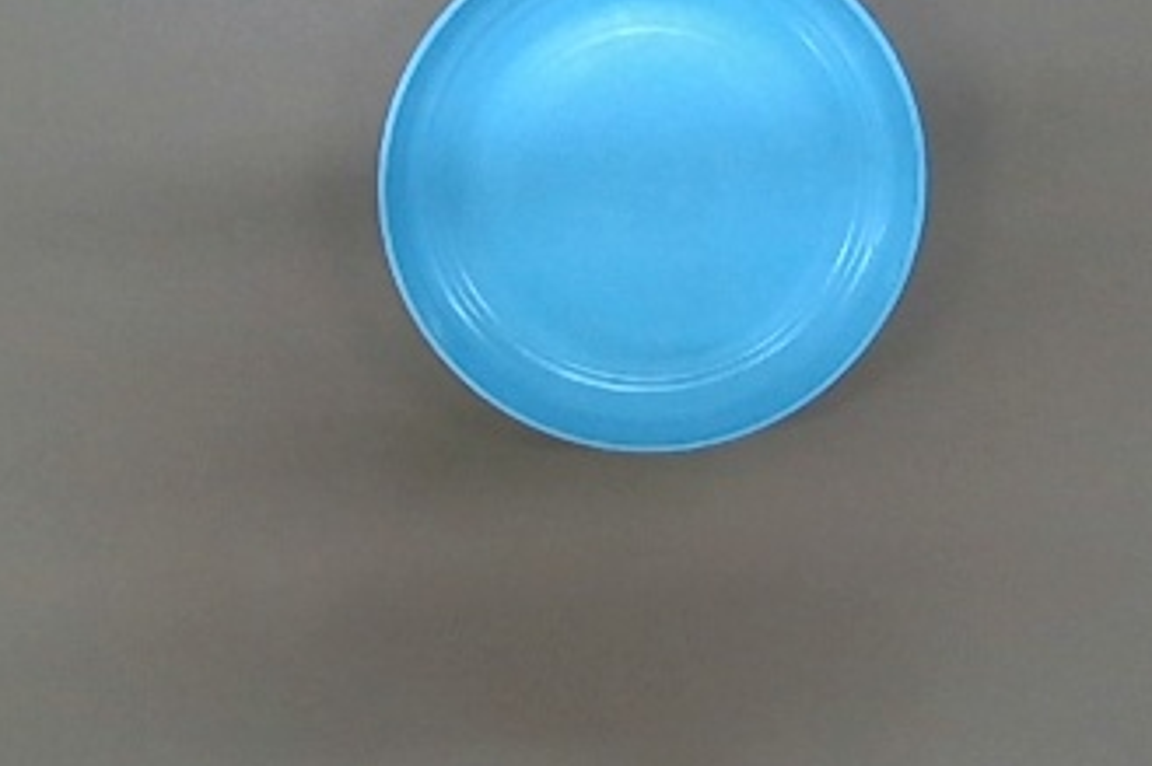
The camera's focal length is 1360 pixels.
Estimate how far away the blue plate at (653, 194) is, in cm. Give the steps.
True size ≈ 19.6 cm
Opposite edges: (379, 181), (922, 181)
Size in the image = 922 − 379 = 543 px
Distance = focal length × true size / size in the image = 1360 × 19.6 / 543 = 49.1 cm
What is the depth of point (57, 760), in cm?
60.8
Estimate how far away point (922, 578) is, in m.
0.571
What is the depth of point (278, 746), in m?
0.604
